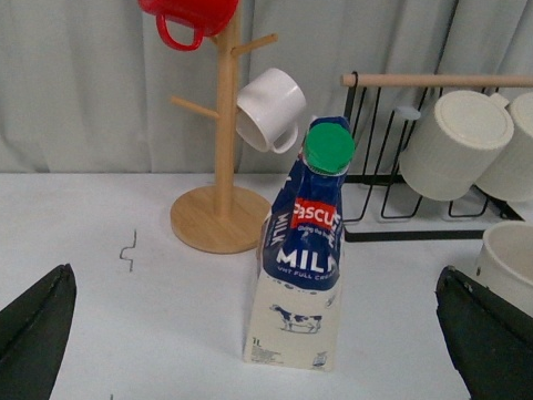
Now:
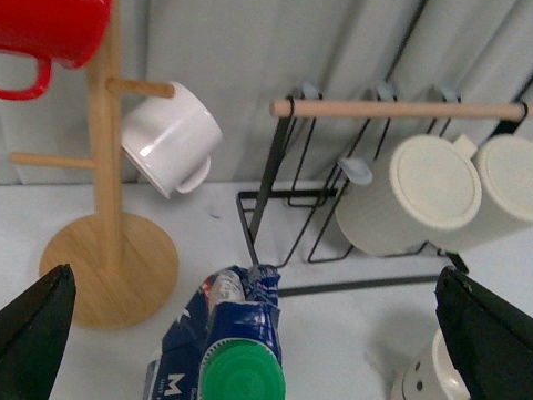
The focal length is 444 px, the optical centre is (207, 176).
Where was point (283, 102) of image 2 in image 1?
[349, 75]
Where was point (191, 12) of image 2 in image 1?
[281, 21]
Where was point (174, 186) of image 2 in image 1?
[273, 140]
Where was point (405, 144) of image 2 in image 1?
[446, 95]
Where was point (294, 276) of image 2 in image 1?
[370, 228]
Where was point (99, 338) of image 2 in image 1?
[217, 258]
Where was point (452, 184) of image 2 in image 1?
[486, 120]
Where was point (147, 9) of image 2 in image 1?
[252, 21]
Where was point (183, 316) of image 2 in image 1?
[287, 181]
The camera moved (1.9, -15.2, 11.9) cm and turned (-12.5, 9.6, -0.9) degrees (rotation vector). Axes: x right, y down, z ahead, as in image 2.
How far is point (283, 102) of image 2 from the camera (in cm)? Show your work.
Same point in image 1: (349, 75)
Lens distortion: small
With the camera's turn undone = (349, 75) rotated by (12.5, -9.6, 0.9) degrees = (280, -26)
Parallax in y = -26 − 102 = -128 px
Pixels from centre = -26 − 176 = -202 px
Depth = (focal length × move down − pixels from centre × move ahead) / parallax = (444 × (-15.2) − (-202) × 11.9) / (-128) = (-6748.8 − (-2403.8)) / (-128) = -4345 / (-128) = 33.9 cm
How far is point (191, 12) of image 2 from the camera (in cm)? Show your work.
Same point in image 1: (281, 21)
Lens distortion: small
With the camera's turn undone = (281, 21) rotated by (12.5, -9.6, 0.9) degrees = (213, -95)
Parallax in y = -95 − 12 = -107 px
Pixels from centre = -95 − 176 = -271 px
Depth = (focal length × move down − pixels from centre × move ahead) / parallax = (444 × (-15.2) − (-271) × 11.9) / (-107) = (-6748.8 − (-3224.9)) / (-107) = -3523.9 / (-107) = 32.9 cm
